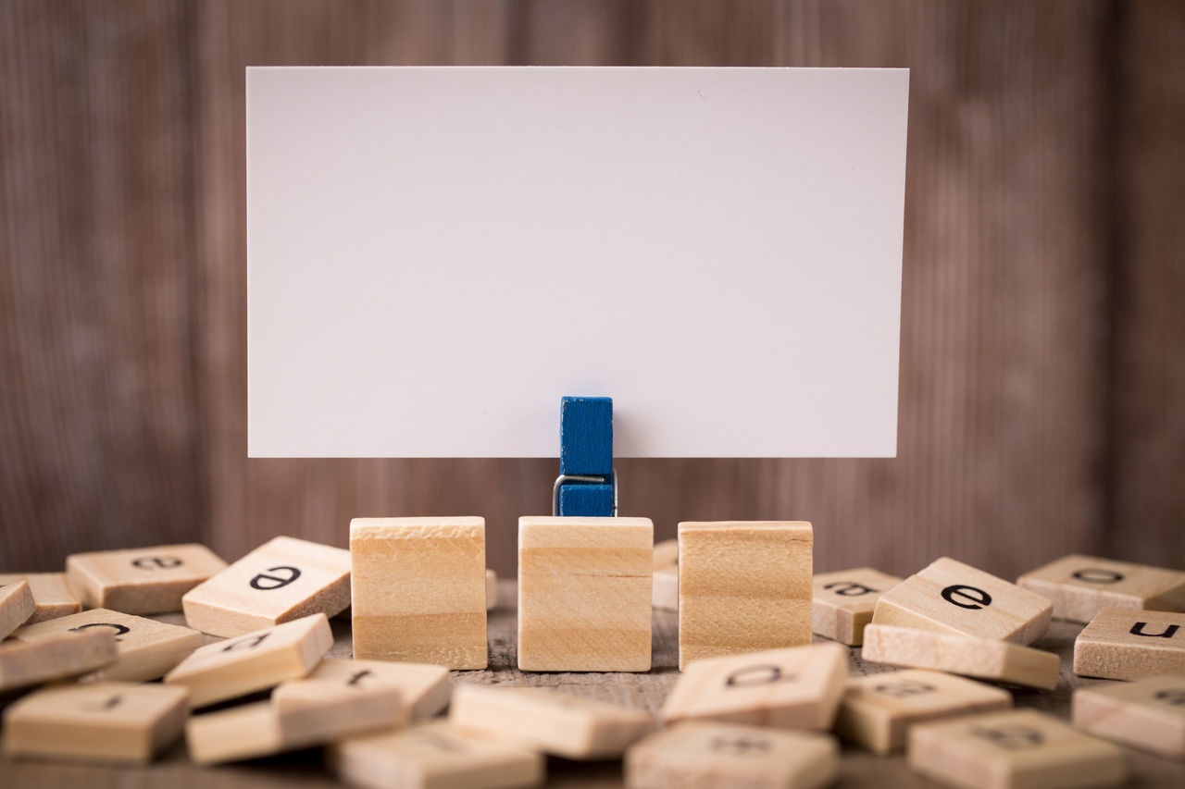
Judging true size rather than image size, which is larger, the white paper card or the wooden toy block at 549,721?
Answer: white paper card
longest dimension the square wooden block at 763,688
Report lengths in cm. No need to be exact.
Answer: 2
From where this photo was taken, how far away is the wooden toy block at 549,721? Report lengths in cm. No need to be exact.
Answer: 15
